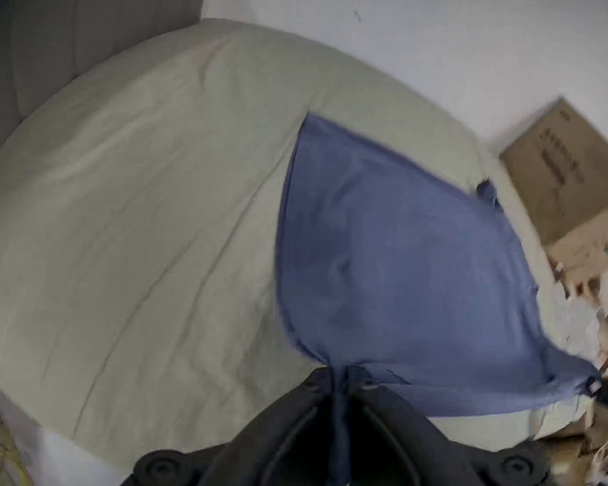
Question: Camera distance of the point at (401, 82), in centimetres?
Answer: 85.3 centimetres

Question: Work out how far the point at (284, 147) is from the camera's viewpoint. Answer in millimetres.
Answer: 352 millimetres

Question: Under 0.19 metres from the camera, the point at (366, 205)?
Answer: No

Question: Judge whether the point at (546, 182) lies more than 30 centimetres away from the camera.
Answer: Yes

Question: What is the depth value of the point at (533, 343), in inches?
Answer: 13.0 inches

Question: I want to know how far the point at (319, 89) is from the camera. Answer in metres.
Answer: 0.509 metres

